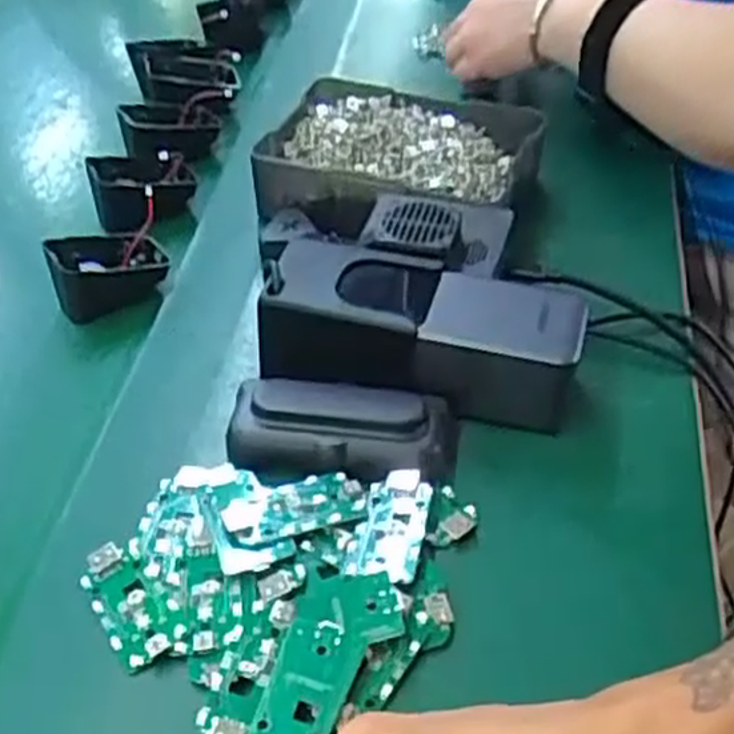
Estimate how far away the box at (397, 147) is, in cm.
61.4
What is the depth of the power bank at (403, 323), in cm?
49.0
